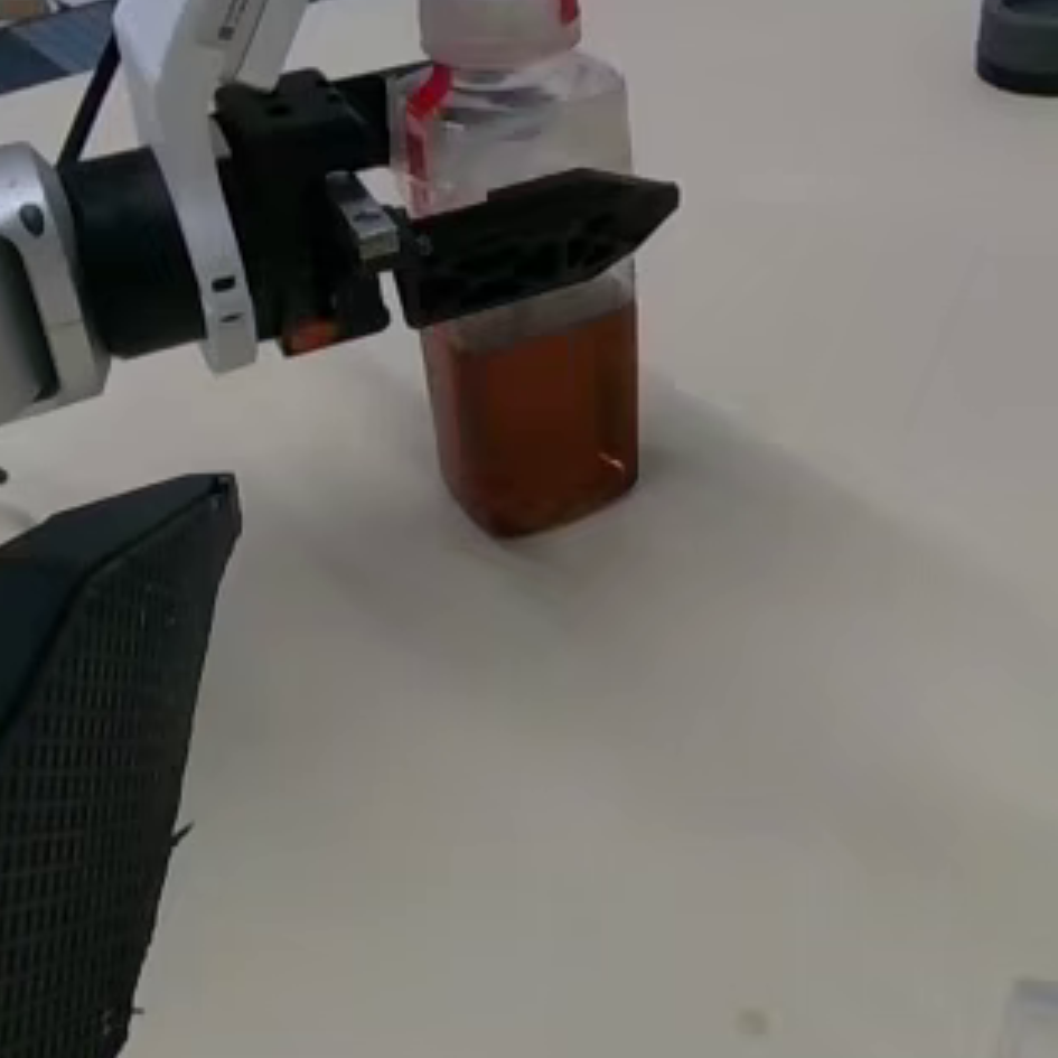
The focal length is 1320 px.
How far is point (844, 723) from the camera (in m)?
0.322
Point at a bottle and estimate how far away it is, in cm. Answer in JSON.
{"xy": [535, 381], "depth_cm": 35.4}
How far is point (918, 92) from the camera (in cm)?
62.2
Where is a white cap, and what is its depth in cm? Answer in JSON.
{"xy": [495, 5], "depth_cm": 30.2}
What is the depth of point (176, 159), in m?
0.284
